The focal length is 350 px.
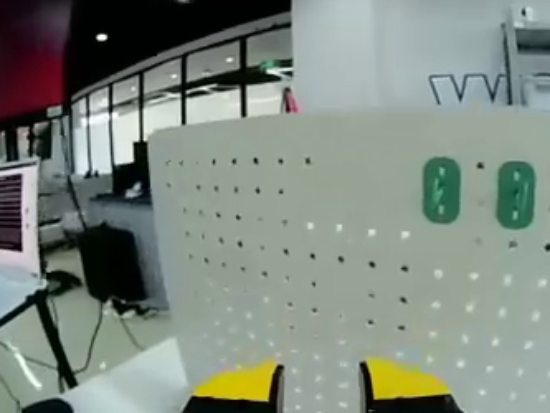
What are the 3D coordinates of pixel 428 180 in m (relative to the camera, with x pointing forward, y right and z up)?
(0.217, 0.102, 0.017)

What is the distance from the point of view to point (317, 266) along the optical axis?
28.2cm

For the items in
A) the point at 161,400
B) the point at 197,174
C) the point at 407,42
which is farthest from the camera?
the point at 407,42

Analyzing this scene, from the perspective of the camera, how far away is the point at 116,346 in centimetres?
185.8

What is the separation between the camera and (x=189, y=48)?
4306 millimetres

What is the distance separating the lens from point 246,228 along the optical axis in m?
0.320

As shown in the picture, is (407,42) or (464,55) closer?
(464,55)

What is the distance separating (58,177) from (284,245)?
18.035ft

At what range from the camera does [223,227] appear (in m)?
0.337

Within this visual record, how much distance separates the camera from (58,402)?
0.377m

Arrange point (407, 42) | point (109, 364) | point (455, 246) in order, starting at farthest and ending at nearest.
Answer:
1. point (407, 42)
2. point (109, 364)
3. point (455, 246)

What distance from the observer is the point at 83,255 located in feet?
8.066

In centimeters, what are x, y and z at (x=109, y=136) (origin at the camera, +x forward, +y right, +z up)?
(522.2, -274.3, 112.2)

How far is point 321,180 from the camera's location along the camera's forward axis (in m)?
0.265

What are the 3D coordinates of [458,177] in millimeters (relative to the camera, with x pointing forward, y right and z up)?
(204, 118, 19)

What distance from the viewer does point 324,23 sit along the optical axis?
2476 mm

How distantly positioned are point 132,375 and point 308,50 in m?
2.638

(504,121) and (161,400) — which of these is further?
(161,400)

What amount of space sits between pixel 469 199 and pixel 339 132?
10.4 centimetres

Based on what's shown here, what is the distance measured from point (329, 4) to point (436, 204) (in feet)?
9.012

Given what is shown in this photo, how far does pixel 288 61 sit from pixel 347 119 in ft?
11.887

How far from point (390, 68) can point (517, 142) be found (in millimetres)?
2583

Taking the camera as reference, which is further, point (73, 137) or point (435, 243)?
point (73, 137)
